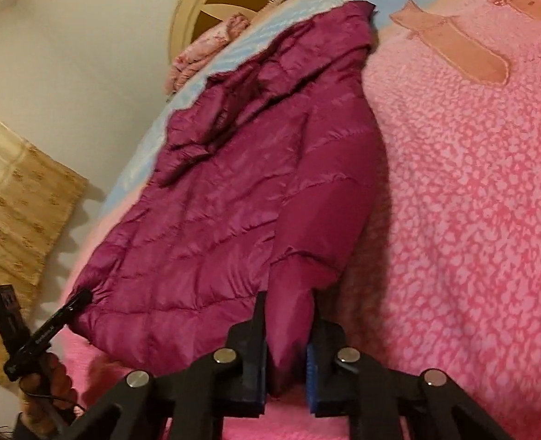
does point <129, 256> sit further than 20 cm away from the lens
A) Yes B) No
A)
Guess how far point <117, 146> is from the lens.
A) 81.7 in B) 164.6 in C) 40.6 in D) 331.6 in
A)
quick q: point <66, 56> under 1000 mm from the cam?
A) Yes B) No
B)
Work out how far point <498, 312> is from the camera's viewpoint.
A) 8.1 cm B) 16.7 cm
A)
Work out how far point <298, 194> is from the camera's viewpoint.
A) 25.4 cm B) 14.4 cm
B)
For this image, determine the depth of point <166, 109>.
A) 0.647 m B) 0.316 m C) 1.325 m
C)
